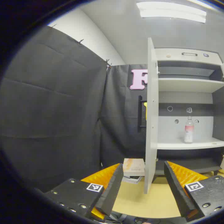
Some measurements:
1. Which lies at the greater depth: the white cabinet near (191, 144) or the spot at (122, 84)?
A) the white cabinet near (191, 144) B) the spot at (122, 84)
B
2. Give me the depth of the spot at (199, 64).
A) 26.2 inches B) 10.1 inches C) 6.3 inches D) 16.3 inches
D
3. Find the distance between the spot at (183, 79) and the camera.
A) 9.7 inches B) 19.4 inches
B
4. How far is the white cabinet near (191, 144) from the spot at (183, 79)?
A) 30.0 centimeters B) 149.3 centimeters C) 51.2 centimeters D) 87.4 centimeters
C
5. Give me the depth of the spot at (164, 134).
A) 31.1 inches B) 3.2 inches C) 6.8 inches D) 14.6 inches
A
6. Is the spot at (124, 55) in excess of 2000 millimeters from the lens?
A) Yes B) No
A
